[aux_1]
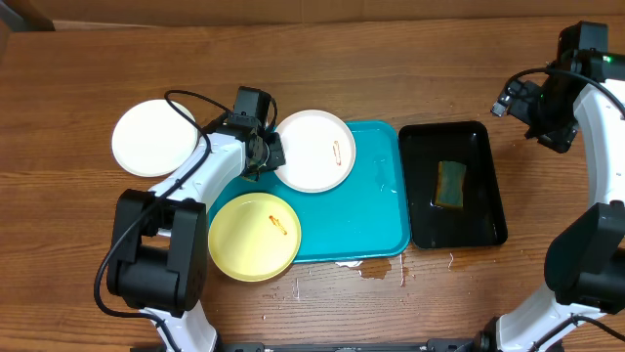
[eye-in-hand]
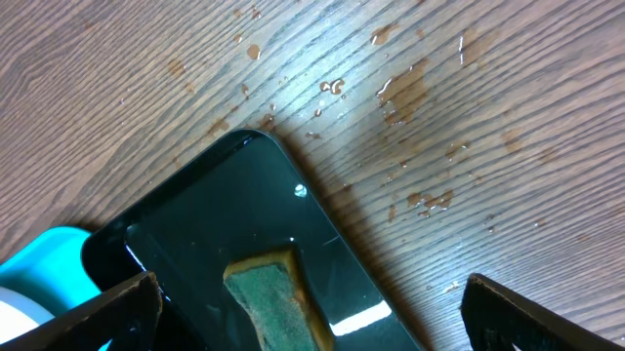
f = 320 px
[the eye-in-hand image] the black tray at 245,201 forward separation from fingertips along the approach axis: 14.5 centimetres
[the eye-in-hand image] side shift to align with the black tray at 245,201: left 5.1 centimetres
